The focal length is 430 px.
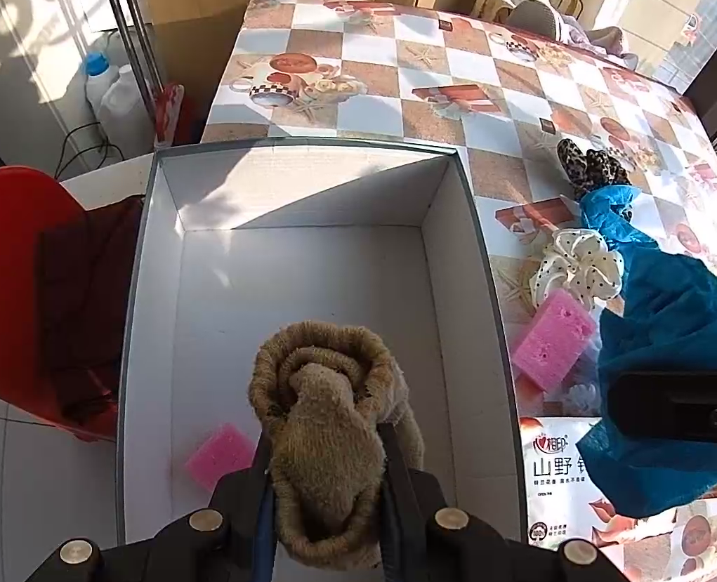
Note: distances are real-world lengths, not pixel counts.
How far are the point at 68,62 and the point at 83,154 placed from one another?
0.842 feet

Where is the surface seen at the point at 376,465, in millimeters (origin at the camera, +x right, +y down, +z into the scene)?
(4, 38, 88)

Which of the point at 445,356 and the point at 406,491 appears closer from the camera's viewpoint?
the point at 406,491

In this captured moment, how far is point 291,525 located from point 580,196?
0.42 metres

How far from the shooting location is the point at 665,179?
0.47m

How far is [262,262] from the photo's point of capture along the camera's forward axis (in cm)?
33.0

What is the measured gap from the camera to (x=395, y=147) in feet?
0.91

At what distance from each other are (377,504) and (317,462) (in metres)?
0.02

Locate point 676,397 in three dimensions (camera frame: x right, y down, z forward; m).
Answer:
(0.083, 0.025, 0.087)

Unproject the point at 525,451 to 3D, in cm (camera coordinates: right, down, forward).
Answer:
(10.3, 9.4, 23.5)

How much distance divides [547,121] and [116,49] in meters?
1.07

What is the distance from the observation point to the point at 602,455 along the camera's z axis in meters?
0.12

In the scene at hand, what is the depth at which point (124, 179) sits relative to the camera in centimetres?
75.9

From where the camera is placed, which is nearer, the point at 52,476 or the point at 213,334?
the point at 213,334

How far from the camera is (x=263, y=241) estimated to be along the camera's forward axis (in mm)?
338

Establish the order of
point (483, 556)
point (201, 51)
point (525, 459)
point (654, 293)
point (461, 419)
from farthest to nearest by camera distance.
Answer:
point (201, 51)
point (461, 419)
point (525, 459)
point (654, 293)
point (483, 556)

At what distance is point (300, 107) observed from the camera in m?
0.41

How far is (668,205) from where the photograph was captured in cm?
44.4

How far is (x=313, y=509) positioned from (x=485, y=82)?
524 mm

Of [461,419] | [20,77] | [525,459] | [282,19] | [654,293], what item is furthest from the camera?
[20,77]

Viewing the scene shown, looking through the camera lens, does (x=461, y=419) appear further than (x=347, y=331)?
Yes

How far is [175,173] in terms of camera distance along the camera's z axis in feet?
0.88

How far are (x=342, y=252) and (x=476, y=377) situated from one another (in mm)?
147
